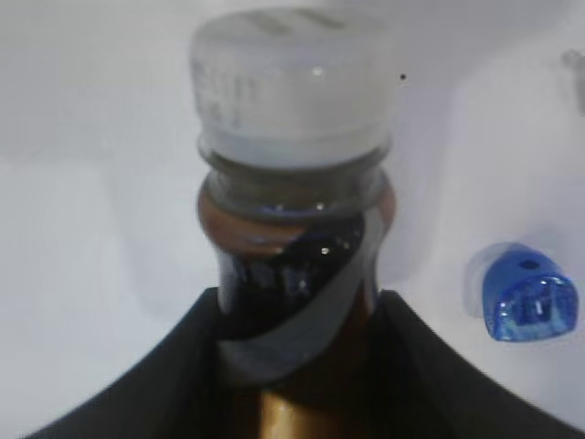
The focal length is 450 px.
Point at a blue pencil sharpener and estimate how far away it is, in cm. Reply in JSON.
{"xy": [531, 302], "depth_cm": 19.4}
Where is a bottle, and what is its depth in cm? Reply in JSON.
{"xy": [293, 82], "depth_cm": 17.0}
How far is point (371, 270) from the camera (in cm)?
20.6
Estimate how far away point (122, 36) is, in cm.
17.2
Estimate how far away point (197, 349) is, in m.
0.087
